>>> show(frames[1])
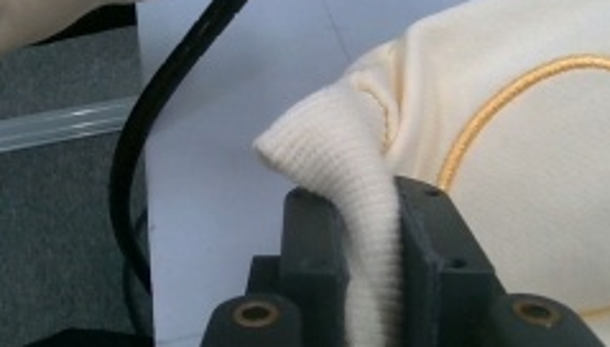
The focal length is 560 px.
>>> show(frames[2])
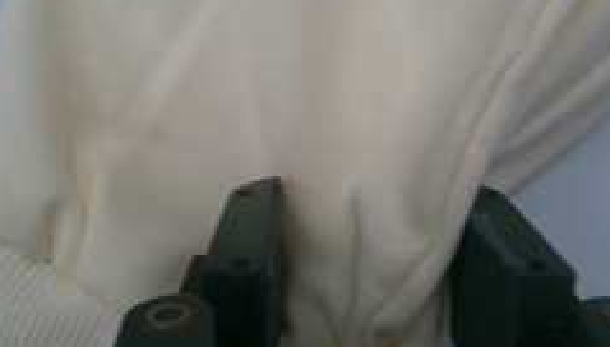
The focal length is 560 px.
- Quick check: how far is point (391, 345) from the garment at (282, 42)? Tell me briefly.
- 2.3 in or so.
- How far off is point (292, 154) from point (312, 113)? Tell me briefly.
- Estimated: 0.3 in.
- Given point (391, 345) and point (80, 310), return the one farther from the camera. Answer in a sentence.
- Point (80, 310) is the more distant one.
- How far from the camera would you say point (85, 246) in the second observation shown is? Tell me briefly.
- Around 4.8 in.
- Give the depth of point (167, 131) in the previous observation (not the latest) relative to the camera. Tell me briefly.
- Looks like 10.3 in.
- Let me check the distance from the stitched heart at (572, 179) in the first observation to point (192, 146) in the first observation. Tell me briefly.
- Somewhere around 6.3 in.
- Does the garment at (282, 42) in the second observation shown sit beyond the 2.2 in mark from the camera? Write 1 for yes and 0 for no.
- 1
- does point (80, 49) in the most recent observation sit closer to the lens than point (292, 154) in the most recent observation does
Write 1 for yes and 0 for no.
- 0
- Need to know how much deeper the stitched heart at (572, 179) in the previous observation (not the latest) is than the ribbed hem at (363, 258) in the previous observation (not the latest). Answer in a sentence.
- The stitched heart at (572, 179) in the previous observation (not the latest) is farther by 2.8 in.
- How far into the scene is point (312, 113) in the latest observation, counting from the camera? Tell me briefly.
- 4.0 in, roughly.
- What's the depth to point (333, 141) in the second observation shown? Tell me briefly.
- Close to 3.9 in.
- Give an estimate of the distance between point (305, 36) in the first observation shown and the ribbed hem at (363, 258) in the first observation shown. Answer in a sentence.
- They're about 8.9 in apart.
